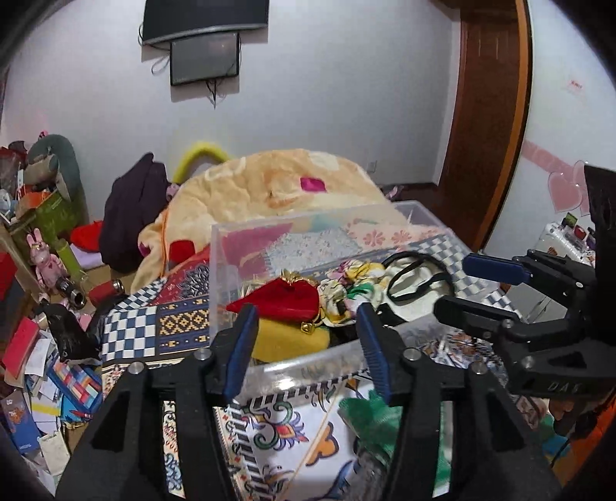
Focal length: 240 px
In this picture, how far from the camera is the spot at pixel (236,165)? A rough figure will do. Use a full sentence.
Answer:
In camera coordinates, the spot at pixel (236,165) has a depth of 74cm.
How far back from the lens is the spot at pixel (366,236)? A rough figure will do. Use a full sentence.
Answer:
The spot at pixel (366,236) lies at roughly 30cm from the camera.
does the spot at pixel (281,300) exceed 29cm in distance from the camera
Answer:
No
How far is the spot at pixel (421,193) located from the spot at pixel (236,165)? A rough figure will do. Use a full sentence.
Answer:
The straight-line distance between the spot at pixel (421,193) and the spot at pixel (236,165) is 198cm.
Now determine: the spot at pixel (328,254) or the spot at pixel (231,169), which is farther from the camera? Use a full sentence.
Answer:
Of the spot at pixel (328,254) and the spot at pixel (231,169), the one farther from the camera is the spot at pixel (231,169).
